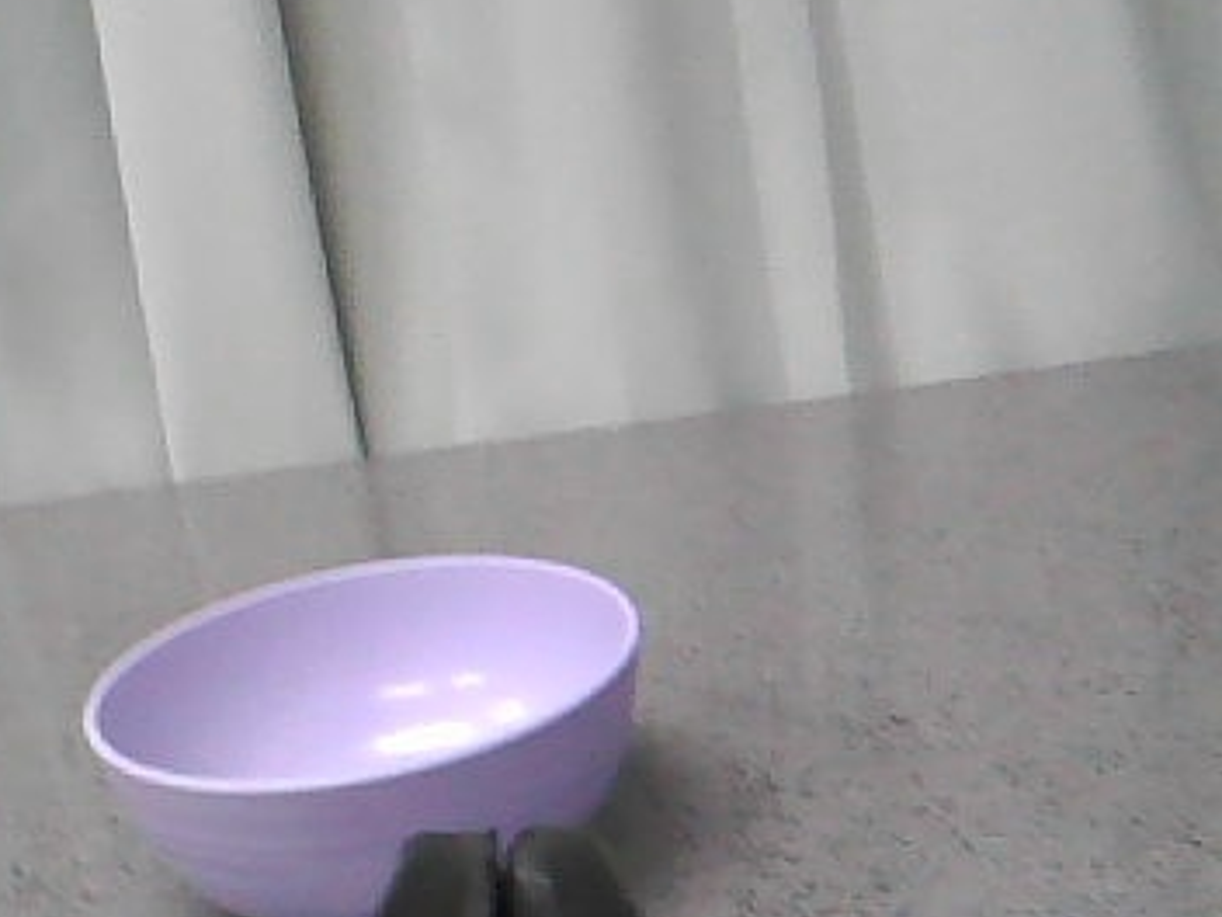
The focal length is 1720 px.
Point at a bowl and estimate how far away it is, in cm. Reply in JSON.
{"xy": [317, 720], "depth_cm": 46.5}
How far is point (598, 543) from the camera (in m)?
0.66
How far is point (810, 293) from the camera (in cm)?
81.6
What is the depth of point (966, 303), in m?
0.82
